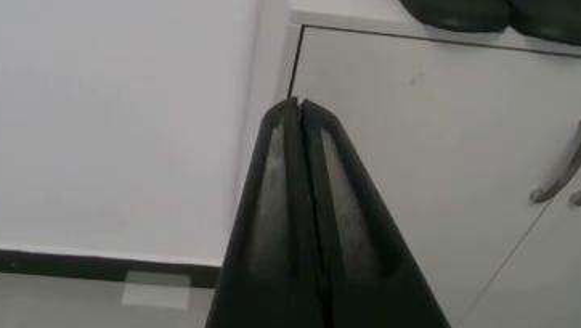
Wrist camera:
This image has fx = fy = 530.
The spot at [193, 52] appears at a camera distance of 66 cm.
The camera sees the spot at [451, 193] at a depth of 45 cm.
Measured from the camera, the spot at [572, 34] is 34 cm away.
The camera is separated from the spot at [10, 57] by 65 cm.
